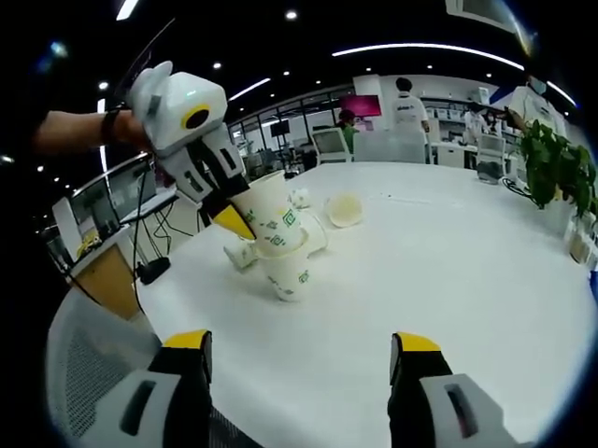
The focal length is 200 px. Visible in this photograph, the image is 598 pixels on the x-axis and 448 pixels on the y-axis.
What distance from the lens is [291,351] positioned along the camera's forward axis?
0.196 meters

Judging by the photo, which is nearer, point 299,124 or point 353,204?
point 353,204

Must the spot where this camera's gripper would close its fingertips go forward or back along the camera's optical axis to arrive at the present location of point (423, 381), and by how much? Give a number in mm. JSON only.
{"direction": "back", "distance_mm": 76}

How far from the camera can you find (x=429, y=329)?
0.566ft

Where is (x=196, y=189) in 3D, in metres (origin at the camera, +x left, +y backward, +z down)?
(0.103, -0.174, -0.050)

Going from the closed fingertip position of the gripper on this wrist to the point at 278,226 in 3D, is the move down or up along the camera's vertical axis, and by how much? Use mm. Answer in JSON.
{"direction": "up", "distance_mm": 70}

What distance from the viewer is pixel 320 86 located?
4098 mm

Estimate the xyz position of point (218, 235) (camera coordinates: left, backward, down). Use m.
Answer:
(0.231, -0.529, -0.012)

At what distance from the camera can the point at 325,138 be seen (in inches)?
78.28

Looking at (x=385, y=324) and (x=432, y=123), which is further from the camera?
(x=432, y=123)

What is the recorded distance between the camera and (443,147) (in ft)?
6.063

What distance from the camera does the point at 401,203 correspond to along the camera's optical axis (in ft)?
1.580

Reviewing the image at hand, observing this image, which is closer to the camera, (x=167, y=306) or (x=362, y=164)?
(x=167, y=306)

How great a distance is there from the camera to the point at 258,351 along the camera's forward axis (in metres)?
0.202

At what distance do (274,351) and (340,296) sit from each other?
114 mm

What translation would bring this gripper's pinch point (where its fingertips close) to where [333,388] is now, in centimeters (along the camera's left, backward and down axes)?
(-2.1, -2.1, 8.8)

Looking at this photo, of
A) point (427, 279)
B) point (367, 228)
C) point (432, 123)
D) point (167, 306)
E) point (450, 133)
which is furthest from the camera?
point (450, 133)

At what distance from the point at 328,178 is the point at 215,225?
518 mm

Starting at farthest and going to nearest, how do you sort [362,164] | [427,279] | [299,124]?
[299,124] > [362,164] > [427,279]

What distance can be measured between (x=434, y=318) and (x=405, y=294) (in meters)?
0.055

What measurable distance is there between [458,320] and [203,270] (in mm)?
453

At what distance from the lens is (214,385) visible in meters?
0.161

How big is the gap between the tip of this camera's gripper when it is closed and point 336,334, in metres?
0.099

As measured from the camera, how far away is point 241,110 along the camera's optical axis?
4.757 m

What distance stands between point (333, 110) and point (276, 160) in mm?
2106

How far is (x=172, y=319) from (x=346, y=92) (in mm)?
5741

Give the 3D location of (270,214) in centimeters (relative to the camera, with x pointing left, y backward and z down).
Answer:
(2.9, -19.7, -2.6)
